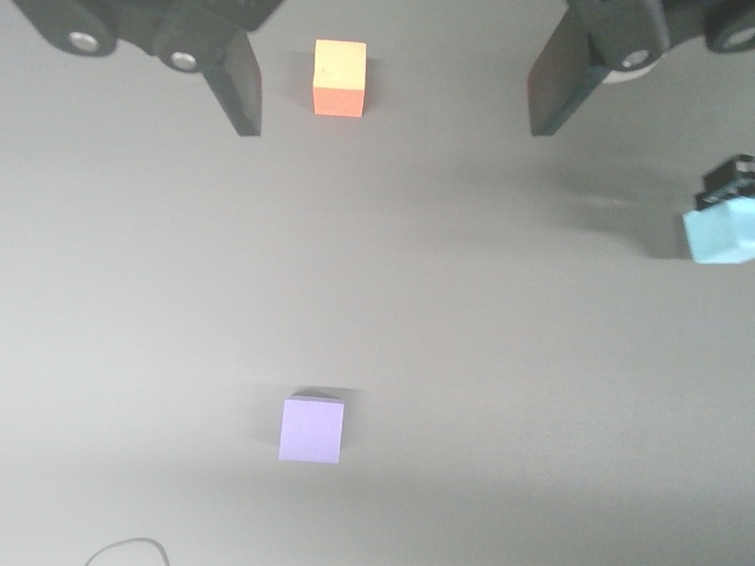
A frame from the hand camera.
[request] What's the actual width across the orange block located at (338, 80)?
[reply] 6.2 centimetres.
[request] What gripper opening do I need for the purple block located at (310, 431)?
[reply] 6.1 centimetres.
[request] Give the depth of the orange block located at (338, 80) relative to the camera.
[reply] 53.0 centimetres.
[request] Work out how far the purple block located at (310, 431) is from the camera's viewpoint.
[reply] 46.4 centimetres.
